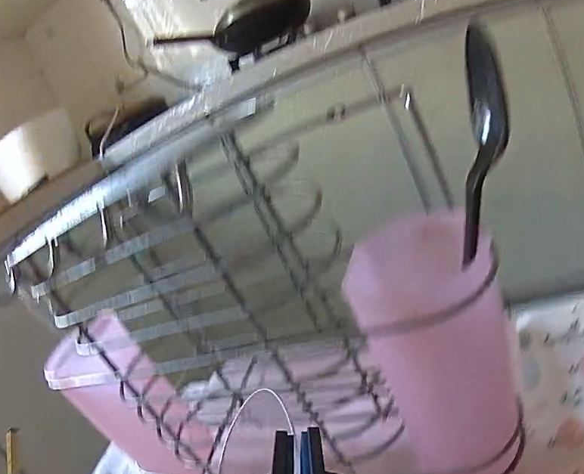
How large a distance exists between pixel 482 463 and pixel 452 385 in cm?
5.9

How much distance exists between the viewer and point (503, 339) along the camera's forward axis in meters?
0.169

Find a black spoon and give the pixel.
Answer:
[485,131]

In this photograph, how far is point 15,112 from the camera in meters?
1.623

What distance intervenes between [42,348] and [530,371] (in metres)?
0.978

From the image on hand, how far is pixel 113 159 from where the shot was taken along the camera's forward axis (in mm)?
1211

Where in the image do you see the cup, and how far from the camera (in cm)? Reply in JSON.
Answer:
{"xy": [430, 343], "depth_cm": 15.6}

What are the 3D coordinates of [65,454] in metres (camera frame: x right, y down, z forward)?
(-0.513, 0.462, 0.867)

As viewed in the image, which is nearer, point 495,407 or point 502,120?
point 502,120

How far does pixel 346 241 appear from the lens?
1.150 metres

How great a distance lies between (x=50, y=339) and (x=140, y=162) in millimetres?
513

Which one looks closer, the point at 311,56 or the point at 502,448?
the point at 502,448

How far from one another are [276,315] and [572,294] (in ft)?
2.665

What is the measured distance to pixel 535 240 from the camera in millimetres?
996

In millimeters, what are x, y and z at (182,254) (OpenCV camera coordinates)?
(-320, 46, 1348)

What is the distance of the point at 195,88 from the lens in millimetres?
1664

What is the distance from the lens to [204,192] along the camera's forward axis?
1.245m

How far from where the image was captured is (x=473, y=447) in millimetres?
183

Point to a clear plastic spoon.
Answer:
(253, 419)

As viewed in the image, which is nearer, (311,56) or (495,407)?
(495,407)
